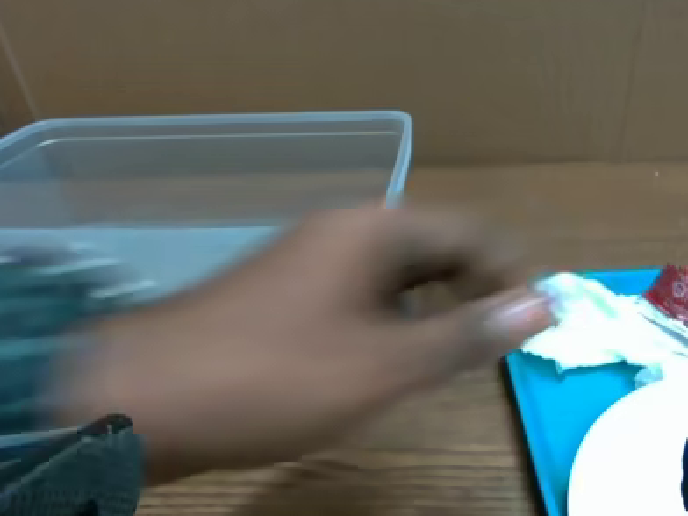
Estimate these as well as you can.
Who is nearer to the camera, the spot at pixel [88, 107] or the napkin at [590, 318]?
The napkin at [590, 318]
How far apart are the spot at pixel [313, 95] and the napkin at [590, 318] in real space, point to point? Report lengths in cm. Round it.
About 39 cm
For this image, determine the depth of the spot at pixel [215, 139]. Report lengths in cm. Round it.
About 45 cm
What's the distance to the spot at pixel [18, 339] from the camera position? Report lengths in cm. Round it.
About 16 cm
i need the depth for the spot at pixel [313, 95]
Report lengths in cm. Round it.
About 61 cm
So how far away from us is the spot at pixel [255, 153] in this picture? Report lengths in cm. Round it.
About 45 cm
